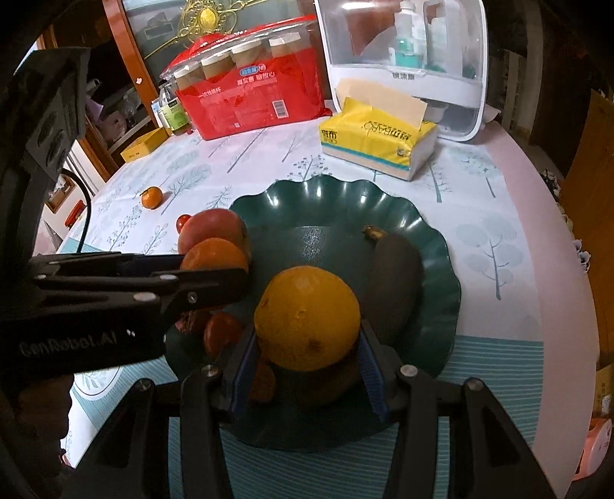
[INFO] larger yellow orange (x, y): (307, 319)
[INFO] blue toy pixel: no blue toy in view
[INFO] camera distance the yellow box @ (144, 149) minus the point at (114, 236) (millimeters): 207
